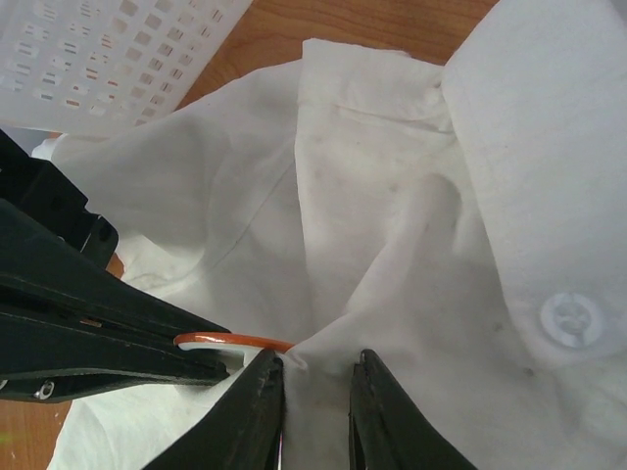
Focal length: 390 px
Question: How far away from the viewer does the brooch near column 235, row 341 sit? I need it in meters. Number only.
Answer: 0.100

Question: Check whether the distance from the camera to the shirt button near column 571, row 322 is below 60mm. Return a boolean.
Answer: False

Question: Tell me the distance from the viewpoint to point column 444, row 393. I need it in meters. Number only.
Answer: 0.105

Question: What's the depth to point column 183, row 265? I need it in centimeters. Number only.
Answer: 19.6

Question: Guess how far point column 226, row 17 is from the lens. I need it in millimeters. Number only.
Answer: 221

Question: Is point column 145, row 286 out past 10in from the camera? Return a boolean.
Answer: False

